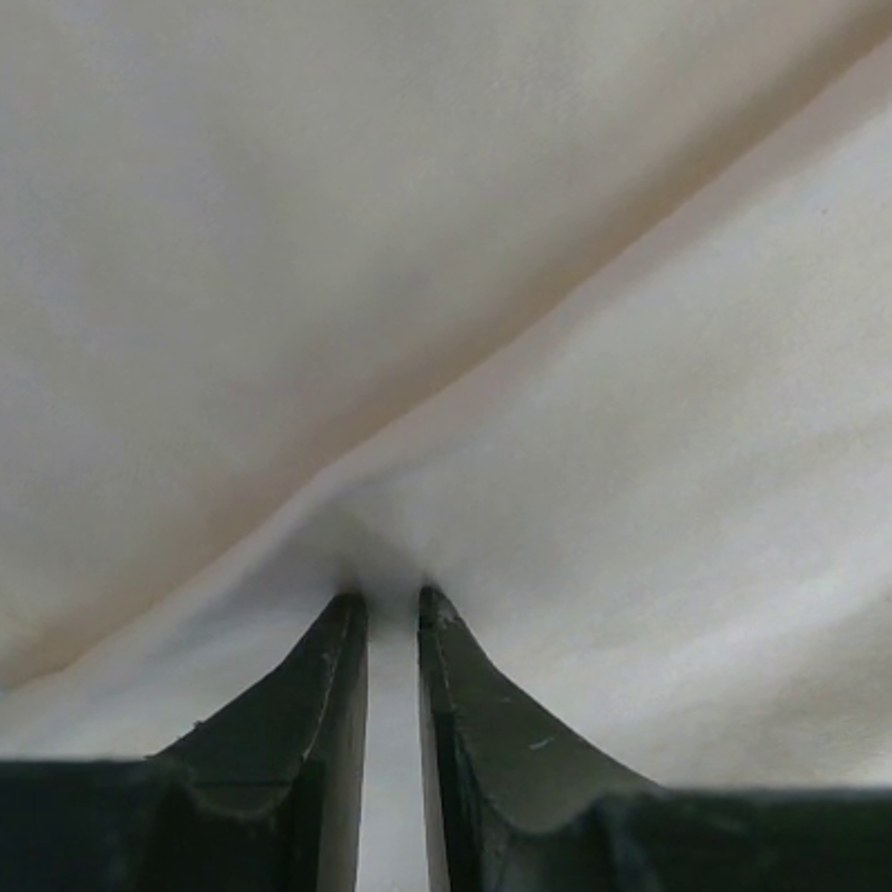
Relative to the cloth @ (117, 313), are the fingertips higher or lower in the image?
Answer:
lower
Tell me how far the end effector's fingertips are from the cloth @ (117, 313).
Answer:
6.7cm
